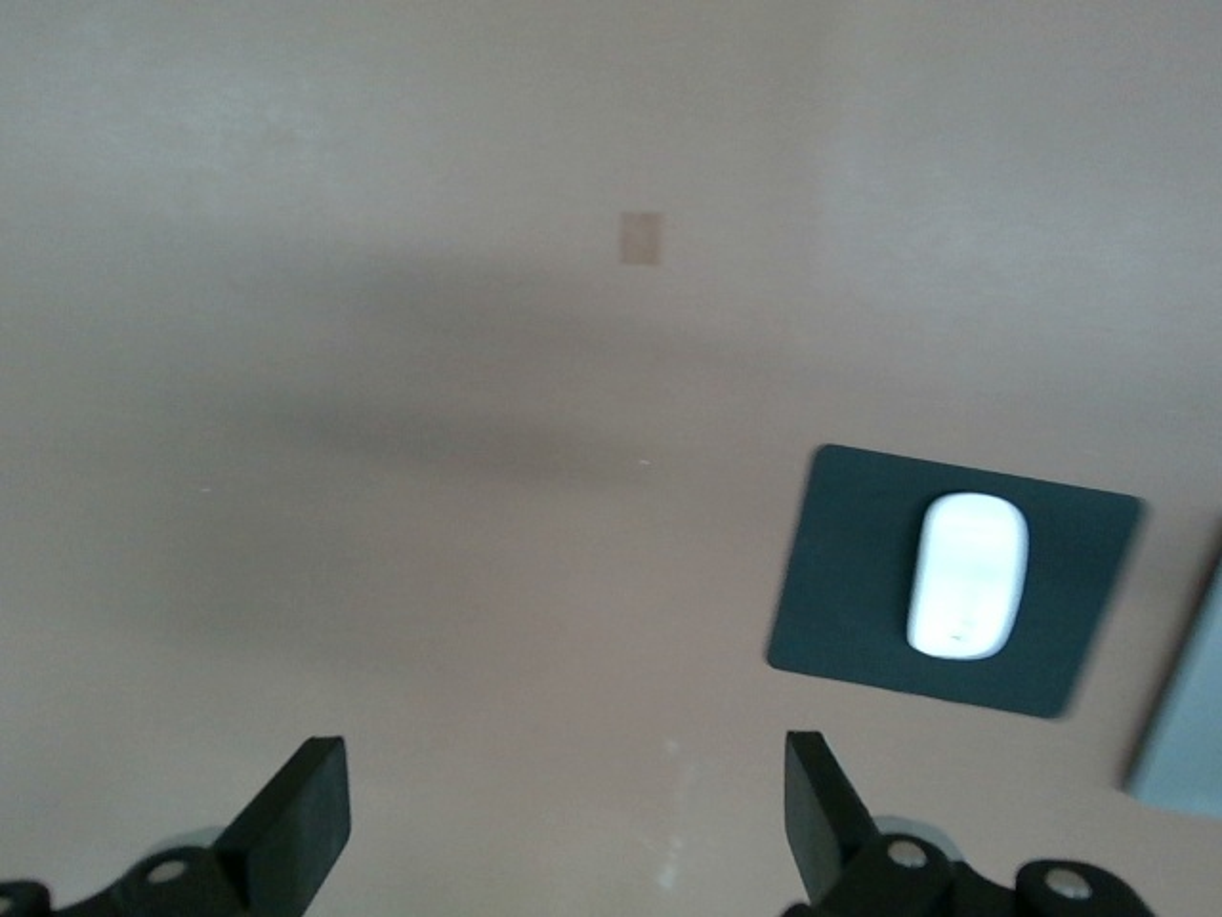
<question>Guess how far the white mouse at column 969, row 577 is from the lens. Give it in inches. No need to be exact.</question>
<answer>18 in</answer>
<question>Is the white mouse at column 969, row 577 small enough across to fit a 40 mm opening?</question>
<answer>no</answer>
